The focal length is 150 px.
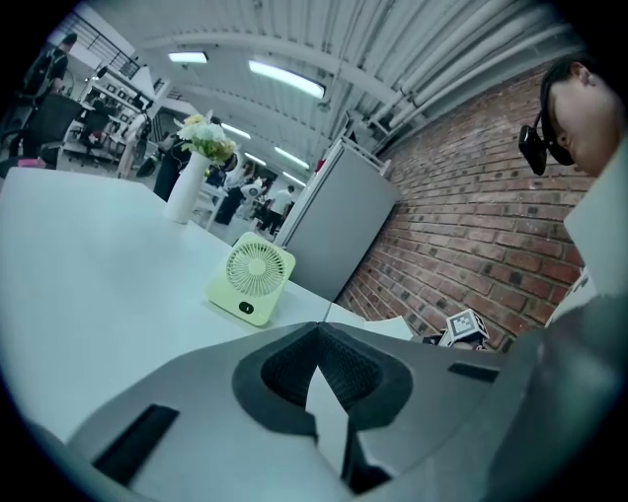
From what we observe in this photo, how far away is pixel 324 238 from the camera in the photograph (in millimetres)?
940

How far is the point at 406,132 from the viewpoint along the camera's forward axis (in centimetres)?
146.5

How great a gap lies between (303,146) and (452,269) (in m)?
4.400

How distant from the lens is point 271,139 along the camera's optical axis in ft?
12.292

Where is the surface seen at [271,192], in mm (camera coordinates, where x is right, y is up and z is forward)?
(-1197, 1625, 3913)

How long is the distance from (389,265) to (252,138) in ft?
16.033

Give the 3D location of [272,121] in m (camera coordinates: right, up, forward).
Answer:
(-1.060, 3.248, 2.971)

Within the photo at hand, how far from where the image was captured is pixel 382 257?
0.906 m

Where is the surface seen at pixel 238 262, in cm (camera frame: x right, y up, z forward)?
(-15.0, -2.4, 27.7)

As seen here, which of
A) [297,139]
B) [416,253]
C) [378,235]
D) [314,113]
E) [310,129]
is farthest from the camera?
[297,139]

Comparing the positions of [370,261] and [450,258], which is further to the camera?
[370,261]

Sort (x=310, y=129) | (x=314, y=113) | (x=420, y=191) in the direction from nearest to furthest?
(x=420, y=191) → (x=314, y=113) → (x=310, y=129)

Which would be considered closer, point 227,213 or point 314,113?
point 314,113

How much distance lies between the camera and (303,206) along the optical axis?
876 mm

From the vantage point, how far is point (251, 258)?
29.0 centimetres

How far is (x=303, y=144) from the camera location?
3.495 m

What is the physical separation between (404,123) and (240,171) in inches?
124.49

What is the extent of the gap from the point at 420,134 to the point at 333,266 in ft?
5.463

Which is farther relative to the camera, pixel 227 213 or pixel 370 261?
pixel 227 213

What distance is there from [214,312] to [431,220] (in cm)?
93.8

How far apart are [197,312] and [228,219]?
346.5cm

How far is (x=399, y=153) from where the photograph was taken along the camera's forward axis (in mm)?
1409

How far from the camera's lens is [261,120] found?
3.053 meters
